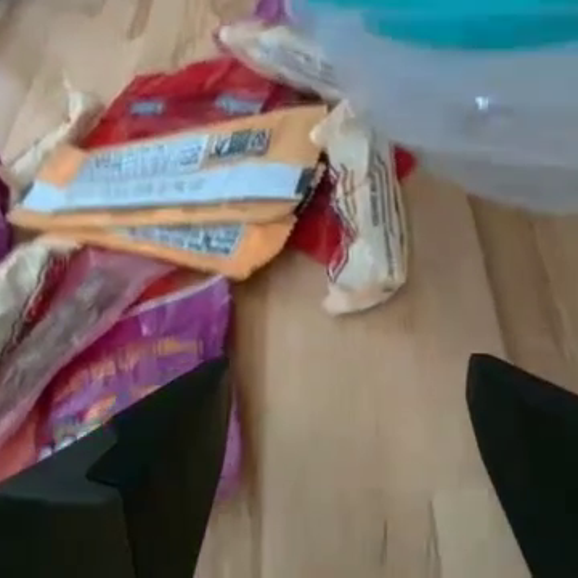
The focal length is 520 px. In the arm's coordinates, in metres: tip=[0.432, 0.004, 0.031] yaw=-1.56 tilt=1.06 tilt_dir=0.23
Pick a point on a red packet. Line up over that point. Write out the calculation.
Red packet: pixel (317, 230)
Where the gripper would land: (390, 434)
Error right in the image ≈ -0.016 m
Error up in the image ≈ 0.070 m
Image right, in the arm's axes = (cos(yaw), sin(yaw)) = (cos(-1.56), sin(-1.56)) = (0.011, -1.000)
Image up, in the arm's axes = (-sin(yaw), cos(yaw)) = (1.000, 0.011)
Move = error right × image right + error up × image up = -0.016 × (0.011, -1.000) + 0.070 × (1.000, 0.011) = (0.070, 0.017) m
New position = tip + move = (0.432, 0.004) + (0.070, 0.017) = (0.502, 0.021) m
Distance to move = √(0.070² + 0.017²) = 0.072 m
Lined up to begin with (within 0.02 m)? 0.072 ≥ 0.02, so no
